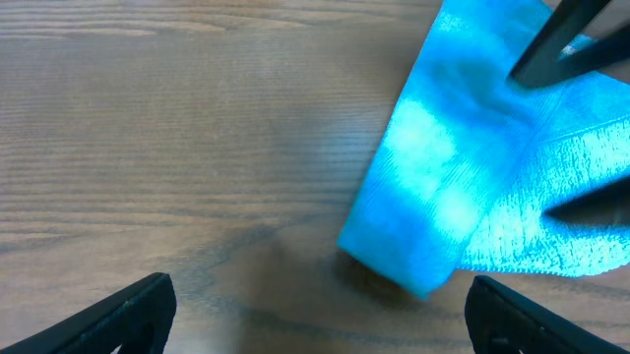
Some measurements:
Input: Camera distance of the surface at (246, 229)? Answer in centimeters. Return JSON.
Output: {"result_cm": 20.4}
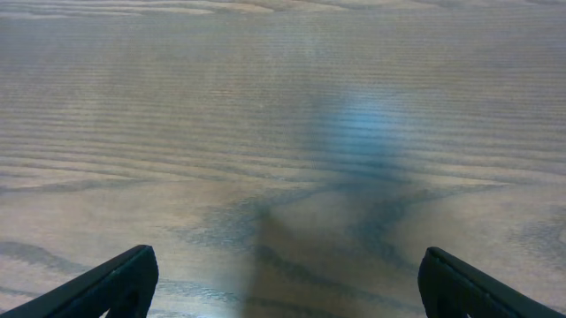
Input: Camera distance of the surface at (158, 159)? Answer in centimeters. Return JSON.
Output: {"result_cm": 22.3}
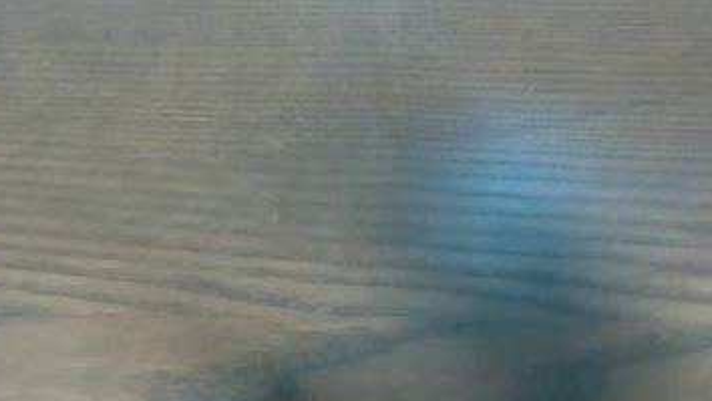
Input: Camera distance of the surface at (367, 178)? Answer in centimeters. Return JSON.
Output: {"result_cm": 23.2}
